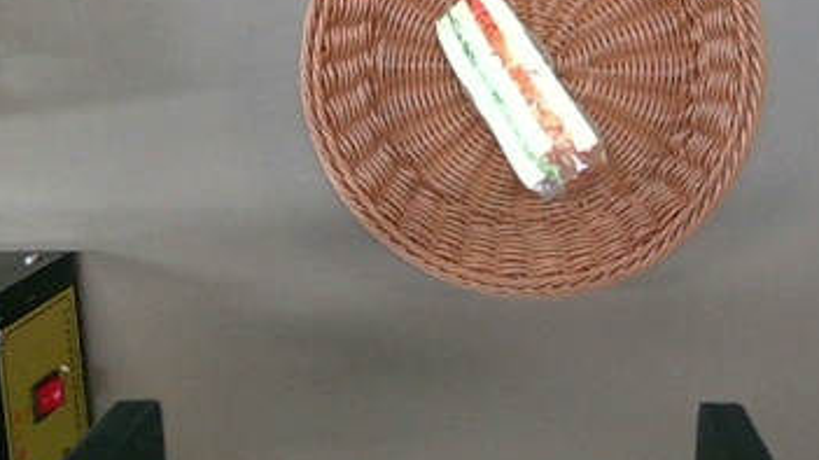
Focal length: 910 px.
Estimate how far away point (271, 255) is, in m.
0.65
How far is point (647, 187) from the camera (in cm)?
61.1
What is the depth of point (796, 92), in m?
0.62
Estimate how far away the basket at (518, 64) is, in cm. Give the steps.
Actual span ≈ 29.2 cm
Edge pixels: (302, 64), (766, 64)
Span in the image = 766 - 302 = 464 px
Distance from the camera = focal length × actual span / span in the image = 910 × 29.2 / 464 = 57.3 cm
